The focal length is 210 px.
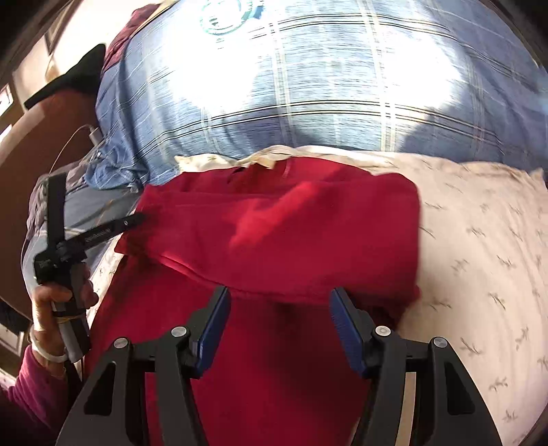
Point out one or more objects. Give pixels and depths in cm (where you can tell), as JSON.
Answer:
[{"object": "red garment", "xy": [274, 220], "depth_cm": 18.7}, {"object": "white pillow", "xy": [480, 223]}]

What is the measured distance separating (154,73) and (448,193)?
567 mm

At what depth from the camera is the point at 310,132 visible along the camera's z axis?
0.947ft

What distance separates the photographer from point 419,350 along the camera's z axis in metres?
0.062

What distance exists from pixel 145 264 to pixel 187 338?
0.204 m

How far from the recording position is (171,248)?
20.9cm

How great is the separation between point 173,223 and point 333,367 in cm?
22.6

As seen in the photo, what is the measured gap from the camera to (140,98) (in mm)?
343

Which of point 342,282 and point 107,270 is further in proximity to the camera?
point 107,270

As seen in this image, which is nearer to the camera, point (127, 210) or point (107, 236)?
point (107, 236)

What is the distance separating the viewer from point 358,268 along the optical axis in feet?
0.441

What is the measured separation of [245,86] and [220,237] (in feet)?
0.828

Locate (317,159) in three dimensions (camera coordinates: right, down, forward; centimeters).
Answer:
(5.3, -9.7, 26.2)

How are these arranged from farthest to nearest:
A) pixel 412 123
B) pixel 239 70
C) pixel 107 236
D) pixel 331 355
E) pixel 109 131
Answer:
1. pixel 109 131
2. pixel 239 70
3. pixel 412 123
4. pixel 107 236
5. pixel 331 355

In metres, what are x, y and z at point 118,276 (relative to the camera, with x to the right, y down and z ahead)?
(-0.215, 0.059, 0.222)

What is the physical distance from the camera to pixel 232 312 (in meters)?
0.160

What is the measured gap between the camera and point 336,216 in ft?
0.557

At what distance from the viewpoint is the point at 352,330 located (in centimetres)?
7.7
